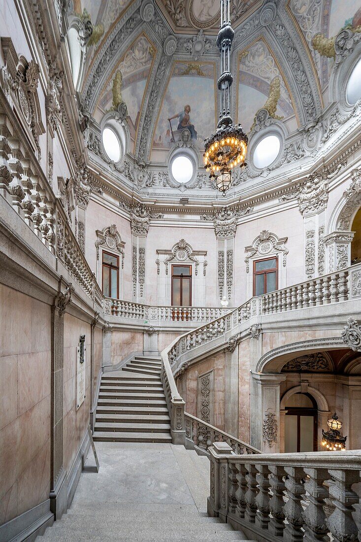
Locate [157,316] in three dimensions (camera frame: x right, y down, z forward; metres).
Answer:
(-1.11, 2.18, 14.38)

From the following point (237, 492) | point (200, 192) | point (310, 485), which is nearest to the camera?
point (310, 485)

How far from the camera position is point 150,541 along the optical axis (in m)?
3.28

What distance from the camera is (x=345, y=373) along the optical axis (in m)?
11.8

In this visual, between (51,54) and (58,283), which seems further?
(51,54)

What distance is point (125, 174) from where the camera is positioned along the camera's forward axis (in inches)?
629

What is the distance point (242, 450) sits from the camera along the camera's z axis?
8641mm

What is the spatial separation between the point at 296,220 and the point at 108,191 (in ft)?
29.9

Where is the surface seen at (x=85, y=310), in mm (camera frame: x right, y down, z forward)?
(-2052, 845, 6488)

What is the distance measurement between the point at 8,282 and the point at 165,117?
1667 centimetres

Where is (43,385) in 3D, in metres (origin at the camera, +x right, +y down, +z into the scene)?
(-1.69, 1.40, 3.69)

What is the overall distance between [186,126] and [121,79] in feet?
14.1

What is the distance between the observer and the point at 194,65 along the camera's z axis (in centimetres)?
1575

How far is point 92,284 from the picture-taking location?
8.37 metres

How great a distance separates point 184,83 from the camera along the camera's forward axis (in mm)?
16203

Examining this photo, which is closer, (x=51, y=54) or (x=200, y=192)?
(x=51, y=54)

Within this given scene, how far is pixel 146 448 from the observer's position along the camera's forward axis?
7543 millimetres

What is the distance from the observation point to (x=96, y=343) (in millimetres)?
9367

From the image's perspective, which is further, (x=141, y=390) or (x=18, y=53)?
(x=141, y=390)

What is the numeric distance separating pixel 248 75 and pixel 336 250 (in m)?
10.2

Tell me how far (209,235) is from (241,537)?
1415cm

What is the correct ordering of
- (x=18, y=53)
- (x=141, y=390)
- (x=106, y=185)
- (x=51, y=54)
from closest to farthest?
(x=18, y=53) < (x=51, y=54) < (x=141, y=390) < (x=106, y=185)

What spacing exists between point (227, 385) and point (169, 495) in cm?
622
